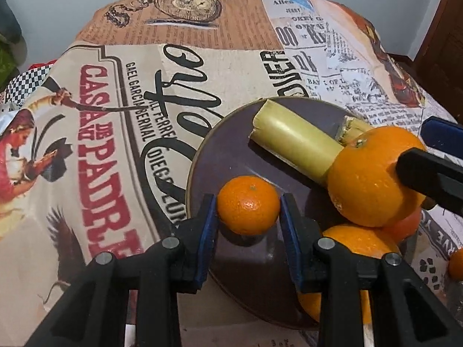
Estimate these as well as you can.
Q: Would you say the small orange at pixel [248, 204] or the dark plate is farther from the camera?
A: The dark plate
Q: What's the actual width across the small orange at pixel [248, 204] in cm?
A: 3cm
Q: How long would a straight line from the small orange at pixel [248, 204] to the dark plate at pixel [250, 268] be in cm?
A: 5cm
